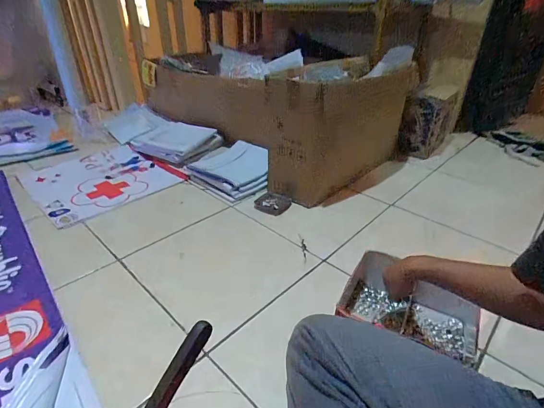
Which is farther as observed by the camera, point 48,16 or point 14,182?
point 48,16

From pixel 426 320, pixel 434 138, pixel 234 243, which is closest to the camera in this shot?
pixel 426 320

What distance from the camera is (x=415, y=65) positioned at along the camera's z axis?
121.8 centimetres

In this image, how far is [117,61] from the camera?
215.0 centimetres

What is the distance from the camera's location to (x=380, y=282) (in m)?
0.782

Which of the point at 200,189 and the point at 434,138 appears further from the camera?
the point at 434,138

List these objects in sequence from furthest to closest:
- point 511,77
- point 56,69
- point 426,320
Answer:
point 56,69
point 511,77
point 426,320

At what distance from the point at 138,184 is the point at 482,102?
5.941ft

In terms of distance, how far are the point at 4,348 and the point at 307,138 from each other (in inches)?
38.14

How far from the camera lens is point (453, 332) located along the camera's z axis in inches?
27.51

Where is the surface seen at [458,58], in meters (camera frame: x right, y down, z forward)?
(0.886, -0.691, 1.520)

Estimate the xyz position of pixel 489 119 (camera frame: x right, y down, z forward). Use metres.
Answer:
(1.251, -0.488, 1.840)

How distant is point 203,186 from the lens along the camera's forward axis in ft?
4.156

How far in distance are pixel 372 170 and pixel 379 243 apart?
0.534 metres

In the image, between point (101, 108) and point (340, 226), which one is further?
point (101, 108)

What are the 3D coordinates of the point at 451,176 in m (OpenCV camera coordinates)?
(0.799, -0.121, 1.423)

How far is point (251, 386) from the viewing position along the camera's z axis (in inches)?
23.68

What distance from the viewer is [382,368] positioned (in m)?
0.480

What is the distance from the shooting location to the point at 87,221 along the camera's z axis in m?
1.070

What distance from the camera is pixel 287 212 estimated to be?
1.113 meters

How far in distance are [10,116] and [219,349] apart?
2.034m

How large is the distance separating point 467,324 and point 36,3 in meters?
2.820

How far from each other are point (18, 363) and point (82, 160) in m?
1.079
